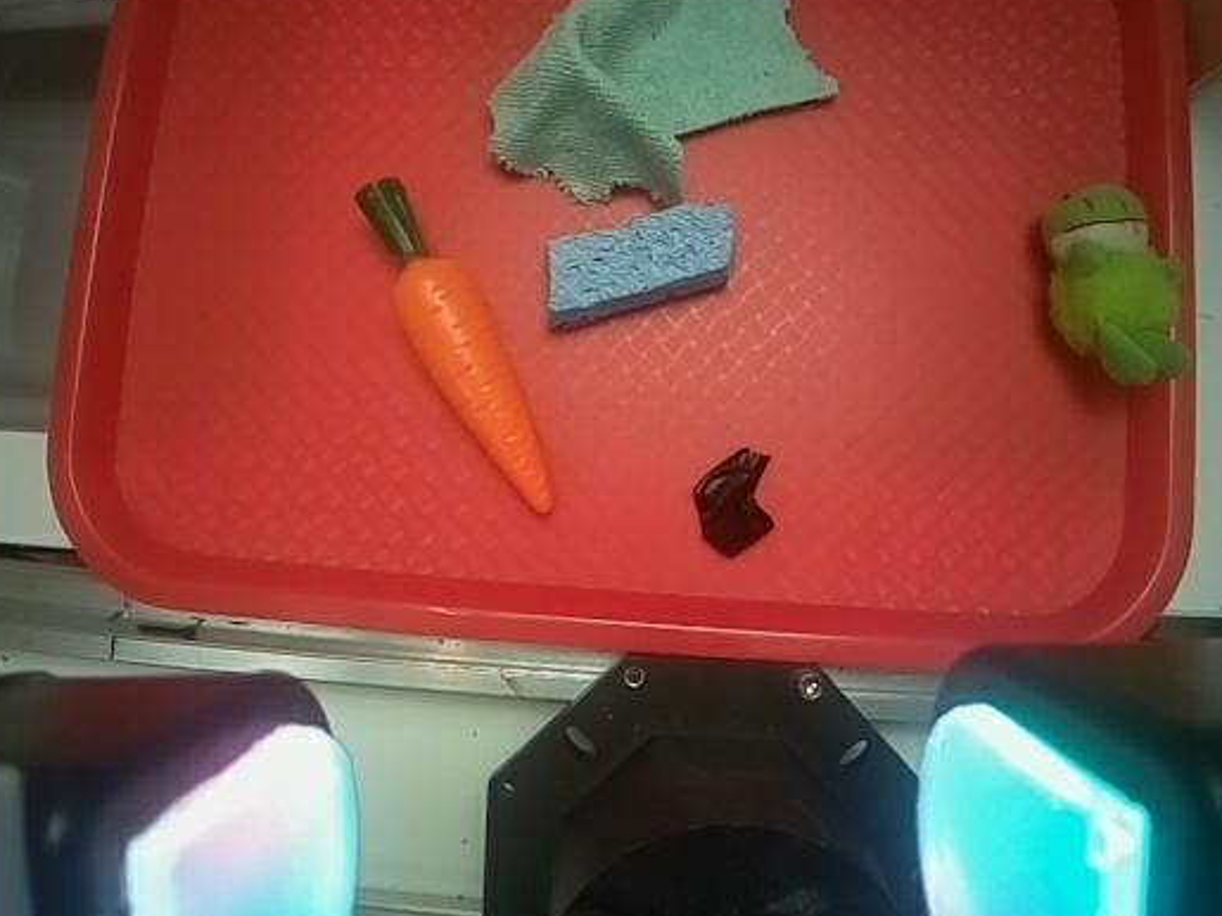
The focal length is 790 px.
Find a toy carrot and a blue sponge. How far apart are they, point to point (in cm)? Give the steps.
Toy carrot: at (468, 354), depth ≈ 27.3 cm
Blue sponge: at (639, 264), depth ≈ 27.0 cm
Difference in the image plane ≈ 6.7 cm
Depth difference = 27.3 - 27.0 = 0.3 cm
Total distance = √(difference in the image plane² + depth difference²) = √(6.7² + 0.3²) = 6.7 cm
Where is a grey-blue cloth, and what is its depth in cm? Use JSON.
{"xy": [651, 67], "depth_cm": 29.3}
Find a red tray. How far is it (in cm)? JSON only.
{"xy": [247, 561], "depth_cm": 28.2}
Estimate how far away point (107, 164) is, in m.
0.28
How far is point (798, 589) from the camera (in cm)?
28.0
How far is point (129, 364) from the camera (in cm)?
29.0
